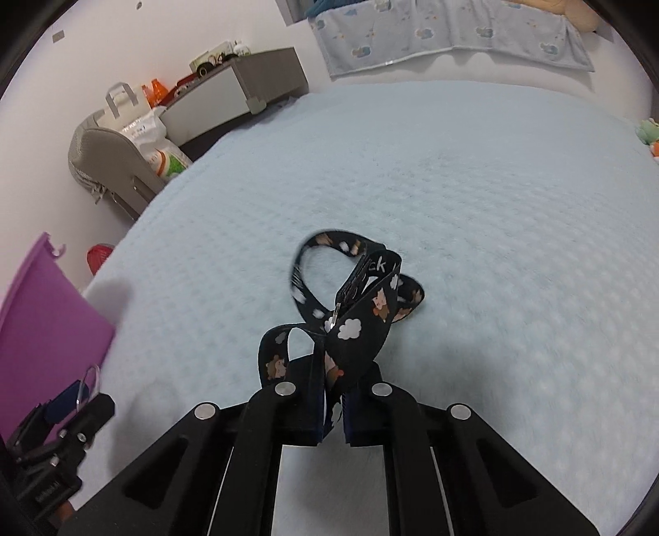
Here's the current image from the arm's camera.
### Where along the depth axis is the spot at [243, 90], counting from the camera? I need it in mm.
about 586mm

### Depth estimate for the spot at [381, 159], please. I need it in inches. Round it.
about 12in

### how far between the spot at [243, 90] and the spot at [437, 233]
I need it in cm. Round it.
about 77cm

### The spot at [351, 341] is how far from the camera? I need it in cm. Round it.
about 9cm

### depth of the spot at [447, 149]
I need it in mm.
about 287mm

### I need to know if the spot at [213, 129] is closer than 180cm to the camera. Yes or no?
yes

